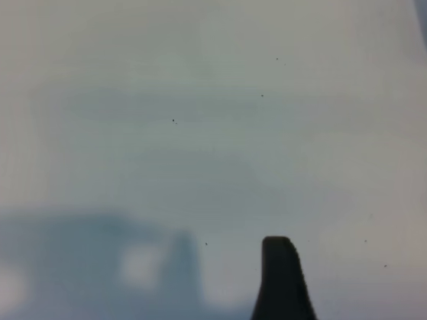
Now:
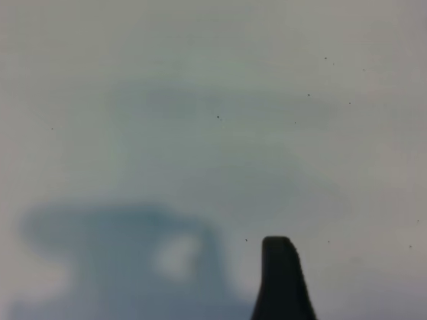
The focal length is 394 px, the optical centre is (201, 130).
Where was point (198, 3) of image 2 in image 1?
[158, 4]
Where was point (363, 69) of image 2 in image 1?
[322, 68]
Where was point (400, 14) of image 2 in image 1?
[355, 14]
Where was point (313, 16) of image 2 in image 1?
[273, 16]
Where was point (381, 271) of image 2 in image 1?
[344, 262]
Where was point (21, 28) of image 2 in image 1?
out of view
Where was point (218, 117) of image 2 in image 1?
[182, 118]
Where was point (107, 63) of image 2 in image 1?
[66, 66]
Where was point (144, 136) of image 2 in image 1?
[108, 140]
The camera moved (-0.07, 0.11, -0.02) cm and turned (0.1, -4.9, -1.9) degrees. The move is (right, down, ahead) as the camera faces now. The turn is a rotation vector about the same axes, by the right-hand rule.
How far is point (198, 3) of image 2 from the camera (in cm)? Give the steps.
Match in image 1: (158, 4)
Lens distortion: small
With the camera's turn undone = (158, 4) rotated by (-0.1, 4.9, 1.9) degrees = (196, 5)
Parallax in x = 196 - 198 = -2 px, too small to triangulate
Estimated depth: about 25.6 cm
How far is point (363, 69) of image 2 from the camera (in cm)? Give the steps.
Match in image 1: (322, 68)
Lens distortion: small
With the camera's turn undone = (322, 68) rotated by (-0.1, 4.9, 1.9) degrees = (362, 72)
Parallax in y = 72 - 69 = 3 px, too small to triangulate
Estimated depth: about 24.6 cm
